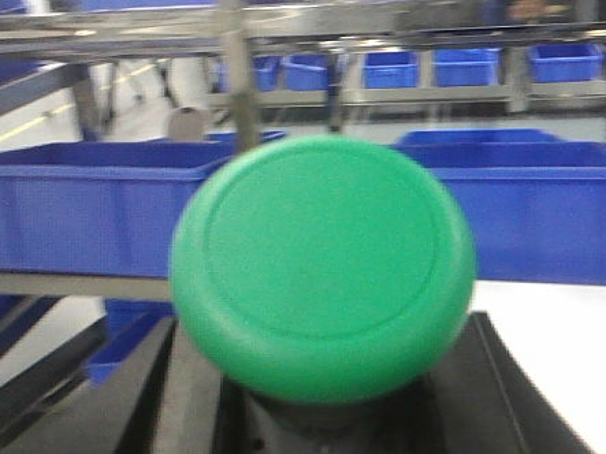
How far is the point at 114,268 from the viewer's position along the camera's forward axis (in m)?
1.08

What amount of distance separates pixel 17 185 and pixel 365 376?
1095mm

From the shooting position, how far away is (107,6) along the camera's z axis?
53.39 inches

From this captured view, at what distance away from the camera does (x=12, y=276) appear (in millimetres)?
1137

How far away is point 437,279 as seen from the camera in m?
0.08

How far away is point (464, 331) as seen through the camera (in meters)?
0.10

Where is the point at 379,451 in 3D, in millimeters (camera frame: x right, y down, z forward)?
(11, 31, 96)

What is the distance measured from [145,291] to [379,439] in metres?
1.02

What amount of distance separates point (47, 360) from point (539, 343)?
124.4cm

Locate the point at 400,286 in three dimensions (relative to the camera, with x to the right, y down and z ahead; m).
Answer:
(0.011, 0.007, 0.080)

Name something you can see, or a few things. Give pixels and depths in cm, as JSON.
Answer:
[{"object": "green button", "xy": [322, 267], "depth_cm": 8.1}]

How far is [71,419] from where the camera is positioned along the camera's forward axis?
0.08m

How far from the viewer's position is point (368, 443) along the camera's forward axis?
0.315 feet

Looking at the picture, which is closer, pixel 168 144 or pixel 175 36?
pixel 175 36

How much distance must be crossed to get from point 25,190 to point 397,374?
1089 mm

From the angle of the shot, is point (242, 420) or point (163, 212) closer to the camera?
point (242, 420)

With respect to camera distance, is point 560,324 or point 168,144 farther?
point 168,144

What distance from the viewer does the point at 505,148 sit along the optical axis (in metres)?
1.20
